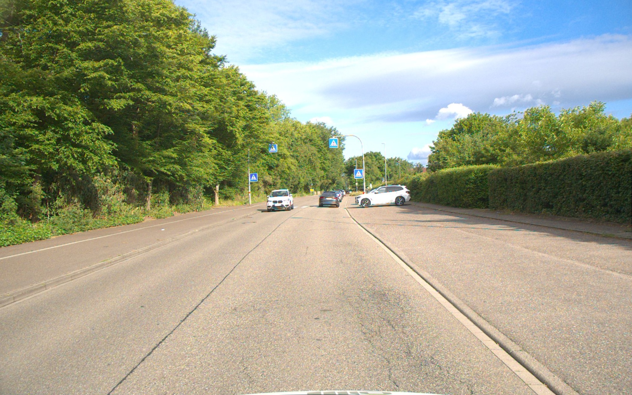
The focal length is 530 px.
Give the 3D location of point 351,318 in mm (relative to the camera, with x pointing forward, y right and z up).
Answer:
(6270, 355, -1393)

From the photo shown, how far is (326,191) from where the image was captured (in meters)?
48.2

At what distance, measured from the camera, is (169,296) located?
7744 mm

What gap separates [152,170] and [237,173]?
2417 cm

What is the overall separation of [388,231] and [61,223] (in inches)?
458

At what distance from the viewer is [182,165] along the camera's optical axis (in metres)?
33.3

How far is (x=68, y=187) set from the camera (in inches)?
868

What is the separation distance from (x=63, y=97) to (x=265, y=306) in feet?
53.3

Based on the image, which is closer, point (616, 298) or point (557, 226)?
point (616, 298)

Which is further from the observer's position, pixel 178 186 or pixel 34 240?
pixel 178 186

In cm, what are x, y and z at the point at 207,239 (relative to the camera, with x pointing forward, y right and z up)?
(1710, -366, -139)

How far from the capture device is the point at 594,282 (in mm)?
7567

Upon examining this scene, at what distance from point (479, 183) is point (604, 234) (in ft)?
57.1

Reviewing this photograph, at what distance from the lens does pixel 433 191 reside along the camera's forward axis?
4206 centimetres

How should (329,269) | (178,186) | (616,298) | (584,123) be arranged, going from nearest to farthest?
1. (616,298)
2. (329,269)
3. (584,123)
4. (178,186)

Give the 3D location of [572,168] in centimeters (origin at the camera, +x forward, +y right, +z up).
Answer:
(1857, 879, 87)

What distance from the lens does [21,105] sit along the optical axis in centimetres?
1801

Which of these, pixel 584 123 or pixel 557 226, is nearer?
pixel 557 226

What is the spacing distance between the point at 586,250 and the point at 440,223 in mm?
9208

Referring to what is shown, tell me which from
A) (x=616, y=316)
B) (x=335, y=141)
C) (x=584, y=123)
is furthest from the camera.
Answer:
(x=335, y=141)

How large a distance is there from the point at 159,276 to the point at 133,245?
6210 mm

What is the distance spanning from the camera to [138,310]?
22.5 ft

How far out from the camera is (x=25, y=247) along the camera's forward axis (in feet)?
47.6
